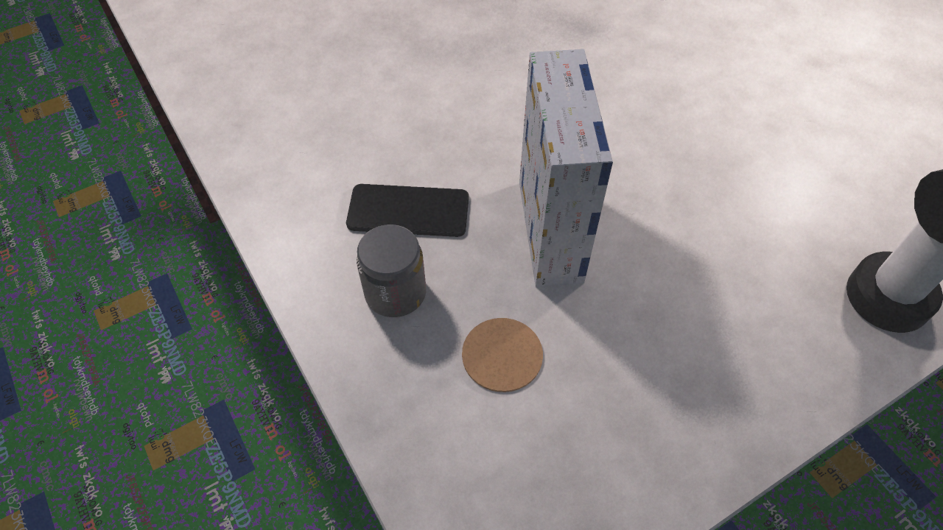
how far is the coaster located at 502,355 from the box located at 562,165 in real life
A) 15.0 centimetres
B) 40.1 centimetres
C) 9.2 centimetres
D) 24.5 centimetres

D

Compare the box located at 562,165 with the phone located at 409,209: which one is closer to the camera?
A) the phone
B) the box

B

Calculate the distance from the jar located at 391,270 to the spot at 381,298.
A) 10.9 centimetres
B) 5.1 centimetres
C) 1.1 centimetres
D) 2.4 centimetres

B

